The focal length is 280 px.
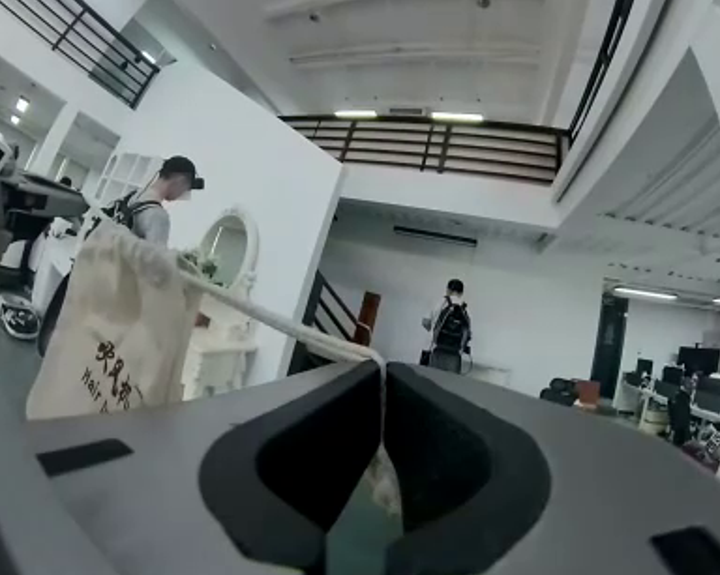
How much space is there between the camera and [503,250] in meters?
3.763

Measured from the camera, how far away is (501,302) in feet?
12.184

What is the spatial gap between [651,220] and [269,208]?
144.59 inches

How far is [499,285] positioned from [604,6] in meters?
4.119

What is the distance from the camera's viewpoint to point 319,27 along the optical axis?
4.271m

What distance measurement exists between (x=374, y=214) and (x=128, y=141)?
12.570 feet

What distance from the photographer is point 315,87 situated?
244.43 inches

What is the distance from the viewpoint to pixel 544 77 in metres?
3.343

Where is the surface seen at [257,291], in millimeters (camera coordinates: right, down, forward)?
(-674, 37, 1868)

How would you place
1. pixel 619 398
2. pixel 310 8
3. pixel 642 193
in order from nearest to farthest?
pixel 642 193 → pixel 310 8 → pixel 619 398

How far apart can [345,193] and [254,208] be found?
65.61 inches

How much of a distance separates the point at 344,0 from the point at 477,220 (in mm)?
4627

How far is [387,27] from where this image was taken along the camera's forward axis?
388.7 centimetres

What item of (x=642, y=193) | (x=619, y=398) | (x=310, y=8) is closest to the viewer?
(x=642, y=193)

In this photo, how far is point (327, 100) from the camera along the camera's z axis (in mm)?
6669

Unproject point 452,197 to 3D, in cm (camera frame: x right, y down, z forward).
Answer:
(102.3, -97.2, 290.7)

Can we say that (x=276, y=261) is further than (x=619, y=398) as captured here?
No

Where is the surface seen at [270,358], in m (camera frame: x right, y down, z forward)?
(-0.546, 0.447, 1.759)

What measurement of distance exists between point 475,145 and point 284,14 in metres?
4.927

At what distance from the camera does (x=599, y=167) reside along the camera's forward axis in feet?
4.760

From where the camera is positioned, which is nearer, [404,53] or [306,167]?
[306,167]

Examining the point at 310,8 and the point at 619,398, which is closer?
the point at 310,8

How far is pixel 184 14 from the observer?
333.1 cm
